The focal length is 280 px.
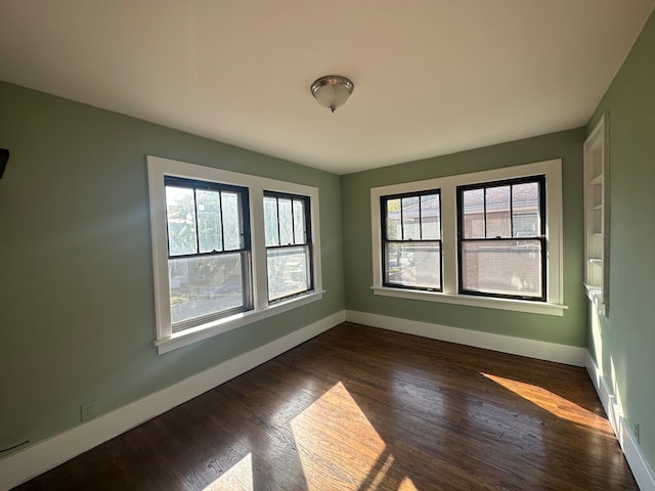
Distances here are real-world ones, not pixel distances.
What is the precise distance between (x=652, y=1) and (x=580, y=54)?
0.36m

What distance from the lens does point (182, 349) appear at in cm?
253

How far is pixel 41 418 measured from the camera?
1821mm

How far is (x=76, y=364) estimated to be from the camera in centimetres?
196

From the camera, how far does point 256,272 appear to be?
3186mm

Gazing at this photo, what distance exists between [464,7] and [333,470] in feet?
8.57

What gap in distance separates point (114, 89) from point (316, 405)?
2.82m

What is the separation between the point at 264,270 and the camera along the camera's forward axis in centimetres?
329

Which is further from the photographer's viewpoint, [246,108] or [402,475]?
[246,108]

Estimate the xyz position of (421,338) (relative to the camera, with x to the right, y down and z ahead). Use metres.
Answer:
(1.31, 1.29, 3.88)

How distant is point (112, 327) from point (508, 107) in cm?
360

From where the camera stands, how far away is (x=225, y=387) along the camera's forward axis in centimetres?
278

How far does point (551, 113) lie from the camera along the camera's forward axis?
244 centimetres

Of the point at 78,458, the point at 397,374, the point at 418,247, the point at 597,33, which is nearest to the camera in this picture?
the point at 597,33

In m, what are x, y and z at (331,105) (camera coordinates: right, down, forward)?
(0.02, -0.97, 1.93)

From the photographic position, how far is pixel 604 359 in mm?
2268

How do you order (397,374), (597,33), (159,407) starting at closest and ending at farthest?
(597,33) < (159,407) < (397,374)

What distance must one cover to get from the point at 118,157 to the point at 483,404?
11.8ft

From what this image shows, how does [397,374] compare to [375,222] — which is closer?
[397,374]

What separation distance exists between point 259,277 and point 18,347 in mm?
1892

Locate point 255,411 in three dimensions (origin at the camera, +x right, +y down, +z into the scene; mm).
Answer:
(-616, 1421, 2375)

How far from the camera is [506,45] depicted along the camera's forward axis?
1514 millimetres

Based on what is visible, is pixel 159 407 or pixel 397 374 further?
pixel 397 374
